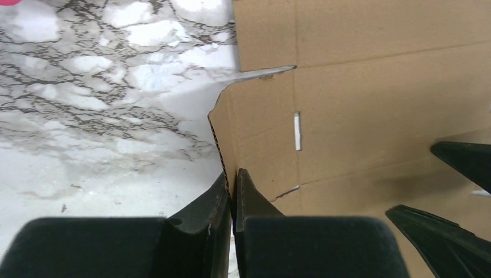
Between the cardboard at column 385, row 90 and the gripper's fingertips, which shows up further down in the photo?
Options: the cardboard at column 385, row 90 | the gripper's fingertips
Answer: the gripper's fingertips
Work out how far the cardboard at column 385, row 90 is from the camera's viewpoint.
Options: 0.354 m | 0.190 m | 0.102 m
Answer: 0.190 m
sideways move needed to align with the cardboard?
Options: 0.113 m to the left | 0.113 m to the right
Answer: 0.113 m to the right
